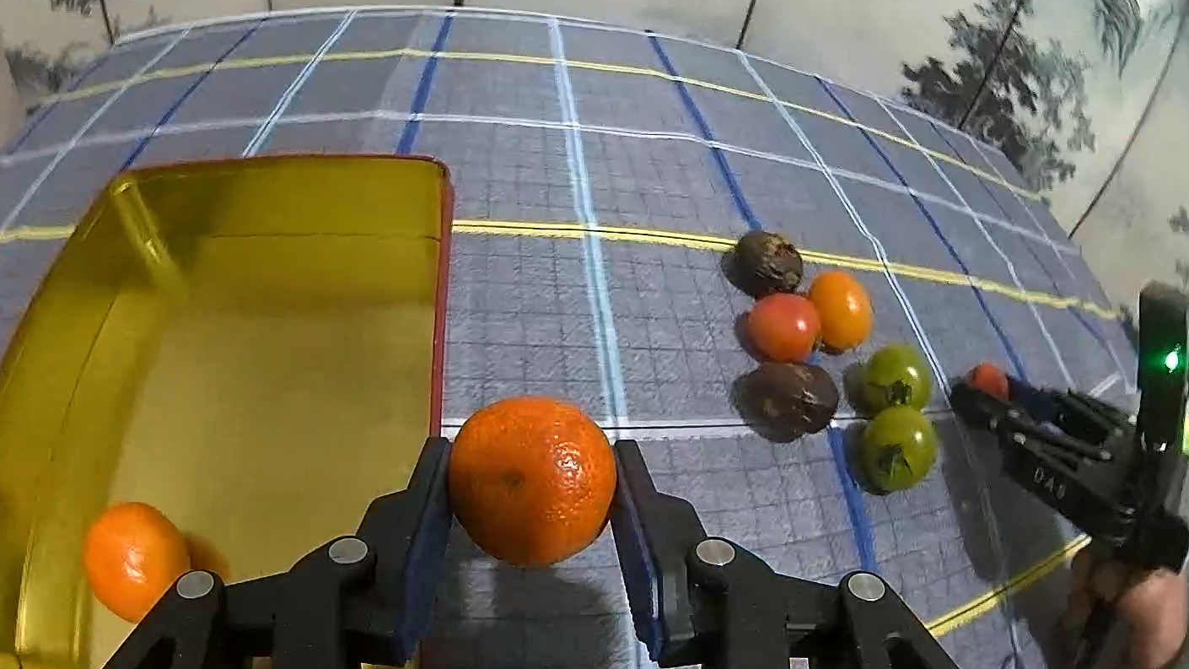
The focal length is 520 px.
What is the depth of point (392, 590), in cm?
6.9
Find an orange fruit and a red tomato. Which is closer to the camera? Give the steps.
Orange fruit: at (533, 467), depth ≈ 9.8 cm
Red tomato: at (781, 326), depth ≈ 20.7 cm
Compare the depths: 9.8 < 20.7
Answer: orange fruit
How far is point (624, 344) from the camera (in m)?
0.221
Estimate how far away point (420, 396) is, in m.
0.194
